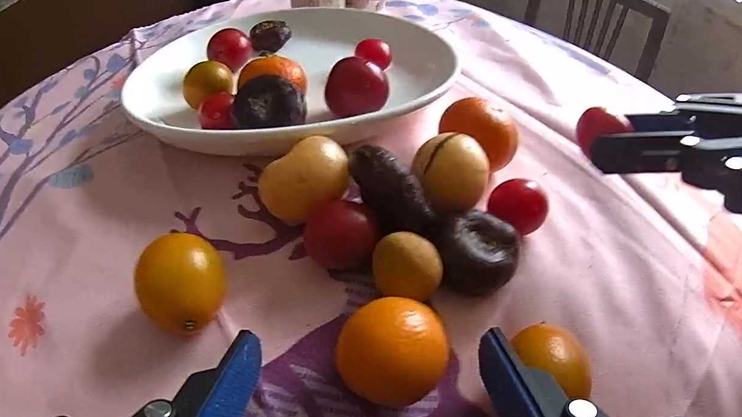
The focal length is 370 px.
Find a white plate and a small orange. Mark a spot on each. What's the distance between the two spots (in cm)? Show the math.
White plate: at (423, 72), depth ≈ 27.1 cm
Small orange: at (392, 345), depth ≈ 10.6 cm
Gap across the image ≈ 16.9 cm
Depth gap = 27.1 - 10.6 = 16.5 cm
Straight-line distance = √(gap across the image² + depth gap²) = √(16.9² + 16.5²) = 23.6 cm
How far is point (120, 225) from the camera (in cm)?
16.8
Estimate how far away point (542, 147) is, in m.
0.232
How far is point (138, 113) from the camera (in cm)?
19.3
